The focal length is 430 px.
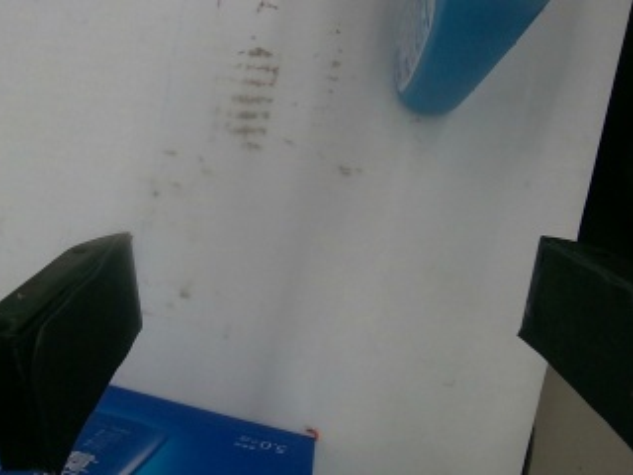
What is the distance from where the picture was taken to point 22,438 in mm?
62

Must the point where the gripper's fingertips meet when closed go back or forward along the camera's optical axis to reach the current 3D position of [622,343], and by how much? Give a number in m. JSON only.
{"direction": "back", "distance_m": 0.042}

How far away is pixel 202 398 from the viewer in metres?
0.305

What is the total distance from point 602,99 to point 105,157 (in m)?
0.346

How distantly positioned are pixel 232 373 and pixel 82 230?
0.501ft

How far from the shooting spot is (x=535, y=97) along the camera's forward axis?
29.8cm

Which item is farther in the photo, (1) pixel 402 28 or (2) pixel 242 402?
(2) pixel 242 402

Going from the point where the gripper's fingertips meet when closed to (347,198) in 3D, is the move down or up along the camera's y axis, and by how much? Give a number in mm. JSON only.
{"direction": "up", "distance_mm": 34}

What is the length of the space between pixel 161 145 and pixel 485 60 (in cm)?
21.5

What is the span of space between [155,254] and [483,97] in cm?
25.4

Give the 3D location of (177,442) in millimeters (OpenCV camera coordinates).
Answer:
(-86, 126, 257)

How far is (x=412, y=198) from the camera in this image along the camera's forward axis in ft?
0.985

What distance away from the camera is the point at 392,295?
30.1 centimetres

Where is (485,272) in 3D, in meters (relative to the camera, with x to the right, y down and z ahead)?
(0.114, 0.024, 0.300)

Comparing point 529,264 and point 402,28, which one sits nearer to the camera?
point 402,28

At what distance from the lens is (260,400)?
30.4cm

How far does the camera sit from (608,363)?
0.075 meters

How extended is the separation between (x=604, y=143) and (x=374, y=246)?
0.272m

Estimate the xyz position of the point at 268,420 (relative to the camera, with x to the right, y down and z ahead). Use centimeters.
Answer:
(-3.5, 13.1, 30.4)

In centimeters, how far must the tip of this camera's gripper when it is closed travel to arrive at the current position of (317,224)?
18.9

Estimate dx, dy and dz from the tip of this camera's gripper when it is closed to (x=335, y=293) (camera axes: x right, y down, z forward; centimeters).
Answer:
(1.1, 3.2, 18.8)

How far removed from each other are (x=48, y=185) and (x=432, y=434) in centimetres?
33.1

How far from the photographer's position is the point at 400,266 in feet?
0.988

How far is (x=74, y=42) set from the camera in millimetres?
304
